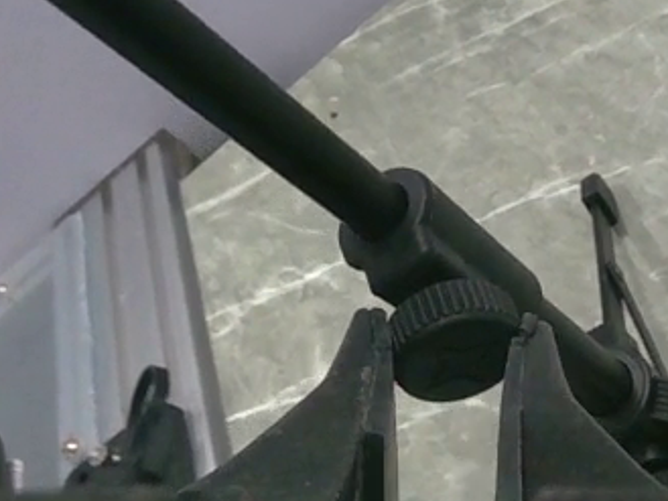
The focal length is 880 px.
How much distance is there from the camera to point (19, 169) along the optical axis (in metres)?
0.555

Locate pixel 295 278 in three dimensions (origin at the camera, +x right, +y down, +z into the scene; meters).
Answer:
(-0.015, 0.013, 0.413)

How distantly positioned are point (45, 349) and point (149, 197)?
0.099 m

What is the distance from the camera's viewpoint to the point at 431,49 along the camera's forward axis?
1.410 feet

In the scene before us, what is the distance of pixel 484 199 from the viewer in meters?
0.358

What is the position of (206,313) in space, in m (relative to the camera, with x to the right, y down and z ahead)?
(-0.059, 0.030, 0.445)

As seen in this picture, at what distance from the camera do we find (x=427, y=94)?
0.415 m

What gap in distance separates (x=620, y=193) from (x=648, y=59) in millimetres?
62

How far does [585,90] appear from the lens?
34.9 centimetres

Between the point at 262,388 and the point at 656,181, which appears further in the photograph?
the point at 262,388

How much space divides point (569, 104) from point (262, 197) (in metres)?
0.175

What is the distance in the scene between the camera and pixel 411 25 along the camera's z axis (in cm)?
45.0

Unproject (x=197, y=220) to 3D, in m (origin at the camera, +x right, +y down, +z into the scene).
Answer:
(-0.069, -0.017, 0.491)

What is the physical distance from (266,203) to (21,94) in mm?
166

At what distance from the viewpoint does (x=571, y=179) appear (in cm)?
33.2

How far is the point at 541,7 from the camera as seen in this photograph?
1.286 feet

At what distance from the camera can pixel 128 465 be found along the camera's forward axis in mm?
395

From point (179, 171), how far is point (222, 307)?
0.130m

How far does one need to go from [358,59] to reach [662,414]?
31.8 centimetres
